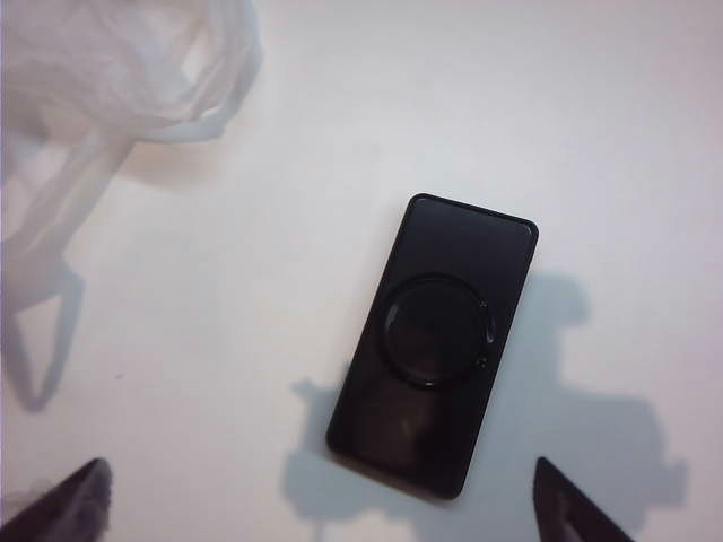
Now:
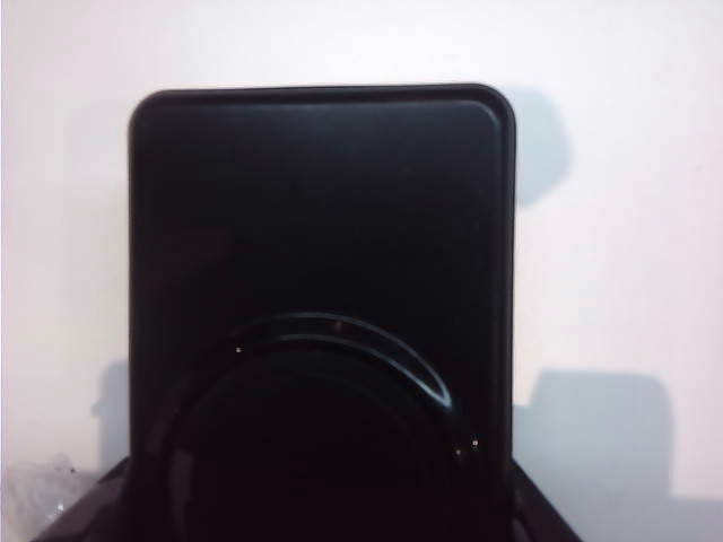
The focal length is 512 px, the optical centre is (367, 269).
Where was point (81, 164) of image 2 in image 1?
[341, 238]
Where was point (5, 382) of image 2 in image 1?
[274, 322]
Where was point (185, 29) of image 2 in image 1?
[403, 196]
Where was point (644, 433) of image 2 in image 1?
[565, 433]
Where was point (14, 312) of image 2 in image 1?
[290, 292]
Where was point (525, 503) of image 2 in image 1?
on the gripper
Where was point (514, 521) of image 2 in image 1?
on the gripper
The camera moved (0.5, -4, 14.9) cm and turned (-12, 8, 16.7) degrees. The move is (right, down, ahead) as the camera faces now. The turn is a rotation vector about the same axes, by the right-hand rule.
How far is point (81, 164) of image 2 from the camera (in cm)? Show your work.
Same point in image 1: (341, 238)
Lens distortion: small
Corrected for the turn = (341, 238) rotated by (12, -8, -16.7) degrees = (243, 147)
Parallax in x = 243 - 81 = 162 px
Pixels from centre = 243 - 367 = -124 px
Depth = (focal length × move right - pixels from centre × move ahead) / parallax = (512 × 0.5 - (-124) × 14.9) / 162 = (256 - (-1847.6)) / 162 = 2103.6 / 162 = 13.0 cm
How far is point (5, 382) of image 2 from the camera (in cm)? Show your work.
Same point in image 1: (274, 322)
Lens distortion: small
Corrected for the turn = (274, 322) rotated by (12, -8, -16.7) degrees = (203, 252)
Parallax in x = 203 - 5 = 198 px
Pixels from centre = 203 - 367 = -164 px
Depth = (focal length × move right - pixels from centre × move ahead) / parallax = (512 × 0.5 - (-164) × 14.9) / 198 = (256 - (-2443.6)) / 198 = 2699.6 / 198 = 13.6 cm
